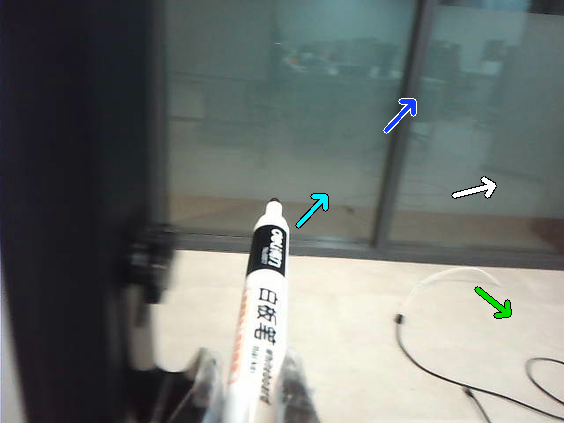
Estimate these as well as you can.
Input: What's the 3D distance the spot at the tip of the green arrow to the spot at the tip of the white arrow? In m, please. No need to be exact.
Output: The distance of the spot at the tip of the green arrow from the spot at the tip of the white arrow is about 0.6 m.
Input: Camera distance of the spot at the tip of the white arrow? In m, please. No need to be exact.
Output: Looking through the camera, the spot at the tip of the white arrow is about 1.9 m away.
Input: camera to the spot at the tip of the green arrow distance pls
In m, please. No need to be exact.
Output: Seen from the camera, the spot at the tip of the green arrow lies at a depth of 1.7 m.
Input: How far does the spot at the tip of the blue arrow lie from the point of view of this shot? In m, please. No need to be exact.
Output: The depth of the spot at the tip of the blue arrow is 1.7 m.
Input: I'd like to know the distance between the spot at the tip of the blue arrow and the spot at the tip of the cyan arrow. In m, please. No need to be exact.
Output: A string stretched from the spot at the tip of the blue arrow to the spot at the tip of the cyan arrow would measure 0.6 m.
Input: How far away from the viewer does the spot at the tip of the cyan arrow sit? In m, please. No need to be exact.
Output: The spot at the tip of the cyan arrow lies at roughly 1.9 m from the camera.
